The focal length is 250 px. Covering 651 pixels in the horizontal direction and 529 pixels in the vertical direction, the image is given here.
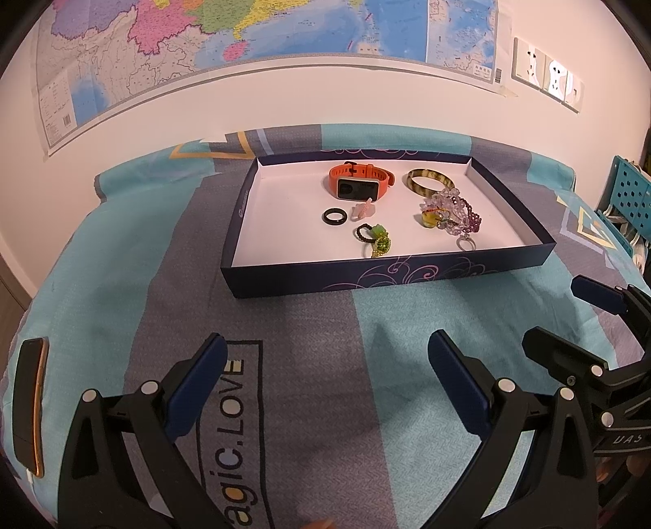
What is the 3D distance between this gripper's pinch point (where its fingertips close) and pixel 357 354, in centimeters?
3.1

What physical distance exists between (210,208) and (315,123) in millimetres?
202

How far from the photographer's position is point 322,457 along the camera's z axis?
0.328 feet

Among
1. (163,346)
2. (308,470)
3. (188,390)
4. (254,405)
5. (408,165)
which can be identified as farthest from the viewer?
(408,165)

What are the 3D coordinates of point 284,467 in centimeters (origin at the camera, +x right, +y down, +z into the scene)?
(-2.2, 10.5, 9.5)

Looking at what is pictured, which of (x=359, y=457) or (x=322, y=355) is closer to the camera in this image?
(x=359, y=457)

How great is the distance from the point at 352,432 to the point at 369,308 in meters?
0.08

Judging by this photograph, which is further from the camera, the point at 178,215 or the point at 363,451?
the point at 178,215

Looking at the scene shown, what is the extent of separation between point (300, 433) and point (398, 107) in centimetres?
40.6

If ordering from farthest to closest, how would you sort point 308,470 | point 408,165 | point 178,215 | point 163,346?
point 408,165, point 178,215, point 163,346, point 308,470

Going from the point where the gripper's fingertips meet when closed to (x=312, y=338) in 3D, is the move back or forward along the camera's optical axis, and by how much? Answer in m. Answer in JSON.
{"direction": "forward", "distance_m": 0.021}

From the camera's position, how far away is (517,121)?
1.022 feet

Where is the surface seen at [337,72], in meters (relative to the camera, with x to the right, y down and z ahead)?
(0.016, -0.269, 0.279)

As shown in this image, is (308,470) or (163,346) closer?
(308,470)

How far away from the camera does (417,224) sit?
0.23m

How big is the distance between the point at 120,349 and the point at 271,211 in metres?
0.19

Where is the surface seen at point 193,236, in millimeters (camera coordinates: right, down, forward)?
(-130, -26, 219)

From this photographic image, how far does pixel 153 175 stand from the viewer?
324 mm

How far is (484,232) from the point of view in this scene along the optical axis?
8.71 inches

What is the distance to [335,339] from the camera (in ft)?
0.49

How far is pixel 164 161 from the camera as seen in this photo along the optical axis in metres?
0.32

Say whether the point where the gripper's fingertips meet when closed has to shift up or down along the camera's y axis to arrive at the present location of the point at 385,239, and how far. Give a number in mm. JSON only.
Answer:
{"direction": "up", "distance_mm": 55}

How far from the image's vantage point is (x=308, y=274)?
159 millimetres

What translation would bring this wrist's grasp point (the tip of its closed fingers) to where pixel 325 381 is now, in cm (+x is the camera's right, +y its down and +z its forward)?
(0.0, 3.3, 0.1)

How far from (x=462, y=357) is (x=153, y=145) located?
475 mm

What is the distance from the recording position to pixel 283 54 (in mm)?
252

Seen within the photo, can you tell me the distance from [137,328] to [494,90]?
57.3 centimetres
